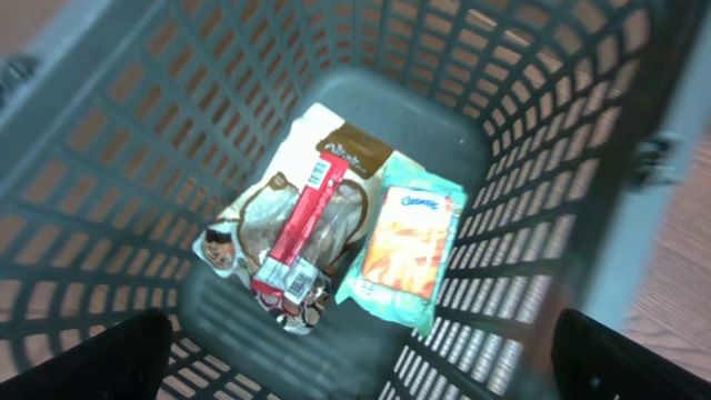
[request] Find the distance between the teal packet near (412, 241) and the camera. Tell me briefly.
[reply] Along the camera's viewing axis, the teal packet near (412, 241) is 26.5 cm out.
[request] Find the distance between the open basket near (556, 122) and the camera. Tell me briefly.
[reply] Along the camera's viewing axis, the open basket near (556, 122) is 28.5 cm out.
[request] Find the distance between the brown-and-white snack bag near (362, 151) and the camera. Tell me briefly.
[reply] Along the camera's viewing axis, the brown-and-white snack bag near (362, 151) is 40.9 cm out.
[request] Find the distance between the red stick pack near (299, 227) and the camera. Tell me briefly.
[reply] Along the camera's viewing axis, the red stick pack near (299, 227) is 36.4 cm out.
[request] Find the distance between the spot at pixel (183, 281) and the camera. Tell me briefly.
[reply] Along the camera's viewing axis, the spot at pixel (183, 281) is 36.9 cm out.
